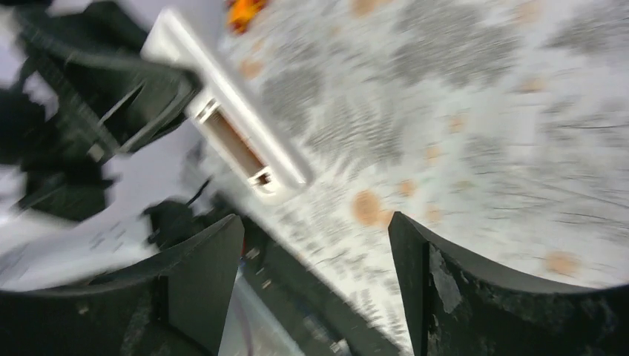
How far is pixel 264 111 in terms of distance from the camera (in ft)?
0.641

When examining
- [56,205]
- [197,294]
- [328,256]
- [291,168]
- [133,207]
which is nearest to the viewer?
[197,294]

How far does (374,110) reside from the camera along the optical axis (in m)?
0.353

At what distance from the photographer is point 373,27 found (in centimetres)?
35.4

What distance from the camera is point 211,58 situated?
0.180 metres

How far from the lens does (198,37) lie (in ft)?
0.587

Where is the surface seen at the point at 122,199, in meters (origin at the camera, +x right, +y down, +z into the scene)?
(-0.453, 0.042, 0.738)

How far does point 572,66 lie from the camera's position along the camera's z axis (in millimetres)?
223

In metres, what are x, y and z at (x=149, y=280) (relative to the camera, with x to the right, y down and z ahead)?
(-0.039, 0.023, 0.073)

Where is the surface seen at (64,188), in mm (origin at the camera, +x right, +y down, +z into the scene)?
(-233, 7, 292)

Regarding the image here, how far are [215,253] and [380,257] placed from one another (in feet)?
0.863

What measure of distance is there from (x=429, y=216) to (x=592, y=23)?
0.184 meters

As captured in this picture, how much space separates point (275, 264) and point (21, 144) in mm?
334

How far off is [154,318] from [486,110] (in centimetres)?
27.8

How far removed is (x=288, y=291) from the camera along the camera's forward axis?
0.467 metres

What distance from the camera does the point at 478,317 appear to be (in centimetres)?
6.8

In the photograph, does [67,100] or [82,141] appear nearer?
[67,100]

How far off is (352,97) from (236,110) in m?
0.219

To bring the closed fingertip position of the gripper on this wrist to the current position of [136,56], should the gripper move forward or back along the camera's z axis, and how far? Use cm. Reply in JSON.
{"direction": "forward", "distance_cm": 4.1}

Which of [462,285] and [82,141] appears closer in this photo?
[462,285]

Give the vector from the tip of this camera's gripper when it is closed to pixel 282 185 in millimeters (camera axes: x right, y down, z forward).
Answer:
(-21, -16, 50)

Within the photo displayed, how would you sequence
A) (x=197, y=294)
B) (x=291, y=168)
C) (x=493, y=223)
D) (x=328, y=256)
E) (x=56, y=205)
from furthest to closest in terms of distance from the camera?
(x=328, y=256) > (x=56, y=205) > (x=493, y=223) > (x=291, y=168) > (x=197, y=294)

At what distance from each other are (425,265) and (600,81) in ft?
0.694

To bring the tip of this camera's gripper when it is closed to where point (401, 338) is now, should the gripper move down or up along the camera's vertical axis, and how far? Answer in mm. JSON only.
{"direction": "down", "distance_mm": 142}

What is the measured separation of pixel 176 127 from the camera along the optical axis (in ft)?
0.823

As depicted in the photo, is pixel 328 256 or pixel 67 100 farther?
pixel 328 256

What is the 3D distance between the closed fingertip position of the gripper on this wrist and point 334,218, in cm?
25.2
